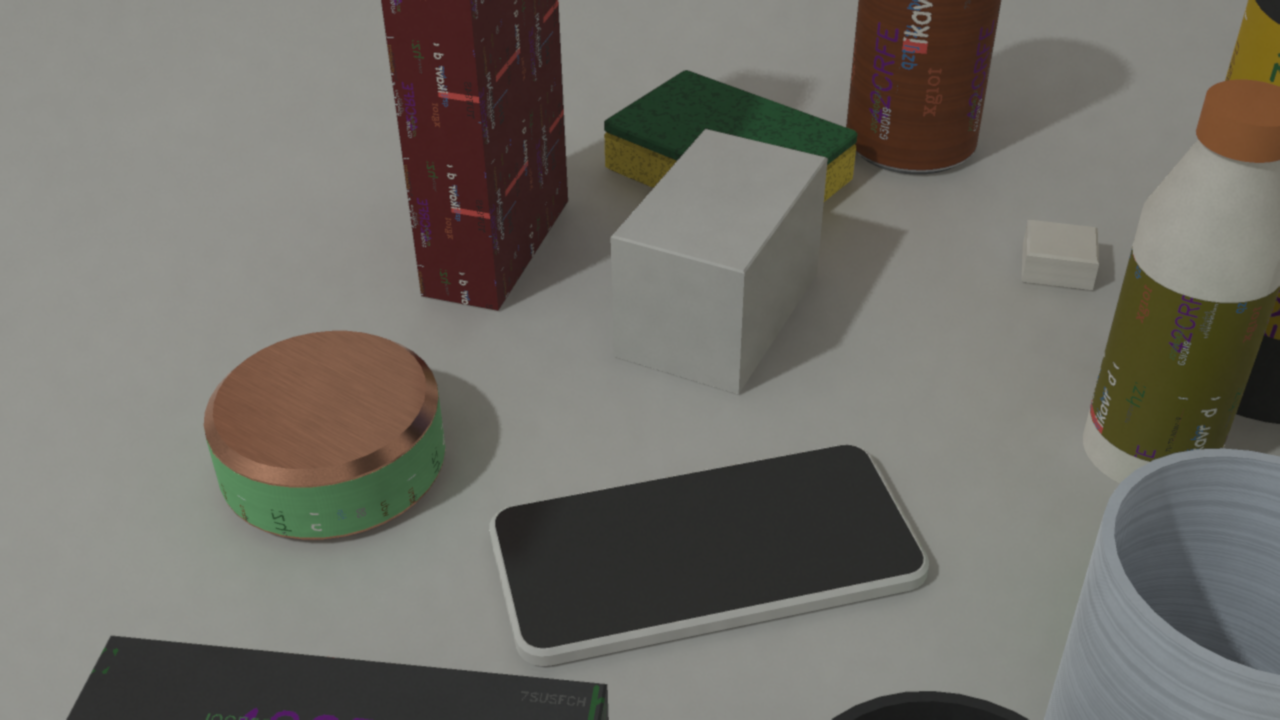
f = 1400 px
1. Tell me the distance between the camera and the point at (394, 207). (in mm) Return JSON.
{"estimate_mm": 670}
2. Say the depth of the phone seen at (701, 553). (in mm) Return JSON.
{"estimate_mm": 485}
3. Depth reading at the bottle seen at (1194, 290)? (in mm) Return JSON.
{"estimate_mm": 460}
